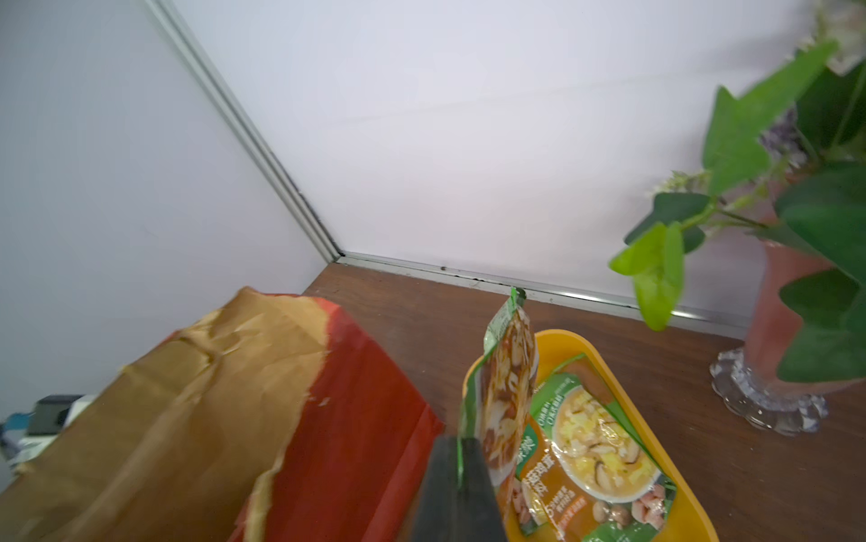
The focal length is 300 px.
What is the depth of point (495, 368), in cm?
11.7
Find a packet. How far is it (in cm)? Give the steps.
Pixel: (591, 488)
Edge pixels: (516, 514), (635, 431)
Size in pixels = √((635 − 516)² + (514 − 431)²) = 145 px
Real size ≈ 13.3 cm
Depth = focal length × real size ÷ size in pixels = 300 × 13.3 ÷ 145 = 27.5 cm
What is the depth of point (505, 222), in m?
0.461
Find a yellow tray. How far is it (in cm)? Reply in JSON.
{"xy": [560, 345], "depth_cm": 35.3}
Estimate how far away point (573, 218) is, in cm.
40.3
